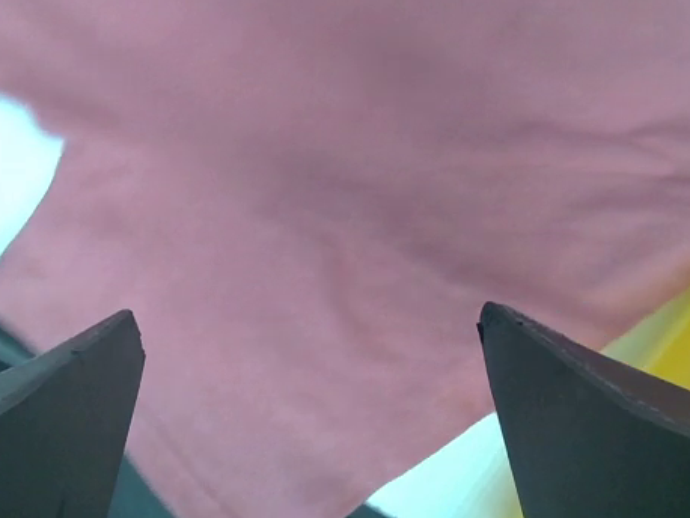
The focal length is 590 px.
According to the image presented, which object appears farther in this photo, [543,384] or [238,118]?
[238,118]

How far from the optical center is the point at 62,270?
25.8 centimetres

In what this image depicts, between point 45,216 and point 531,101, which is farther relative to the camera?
point 45,216

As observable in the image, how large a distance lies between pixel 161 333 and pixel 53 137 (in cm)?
9.7

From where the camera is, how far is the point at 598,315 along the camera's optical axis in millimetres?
237

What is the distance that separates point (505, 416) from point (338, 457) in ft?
0.493

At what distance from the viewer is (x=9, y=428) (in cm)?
8.4

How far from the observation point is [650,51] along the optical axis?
21.0 centimetres

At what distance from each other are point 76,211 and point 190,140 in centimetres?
6.3

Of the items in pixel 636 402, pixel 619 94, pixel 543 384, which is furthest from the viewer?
pixel 619 94

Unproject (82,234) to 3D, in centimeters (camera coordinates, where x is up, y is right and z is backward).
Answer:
(1.1, -11.7, -25.3)

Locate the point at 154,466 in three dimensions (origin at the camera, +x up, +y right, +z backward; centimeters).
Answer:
(-10.0, -9.3, -28.2)

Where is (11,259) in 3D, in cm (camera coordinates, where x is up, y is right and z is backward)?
(0.0, -15.3, -25.9)

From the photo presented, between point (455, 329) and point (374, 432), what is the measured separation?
6.1 centimetres

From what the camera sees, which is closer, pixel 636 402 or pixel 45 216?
pixel 636 402

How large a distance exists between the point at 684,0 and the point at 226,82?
0.542 ft

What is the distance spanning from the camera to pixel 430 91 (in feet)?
0.722

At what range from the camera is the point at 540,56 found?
0.213 metres

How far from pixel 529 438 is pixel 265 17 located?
0.570 ft

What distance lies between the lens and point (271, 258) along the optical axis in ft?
0.805

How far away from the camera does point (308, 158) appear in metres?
0.231

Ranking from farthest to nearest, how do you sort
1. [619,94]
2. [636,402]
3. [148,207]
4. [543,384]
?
[148,207]
[619,94]
[543,384]
[636,402]

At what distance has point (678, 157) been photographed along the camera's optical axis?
0.219 meters
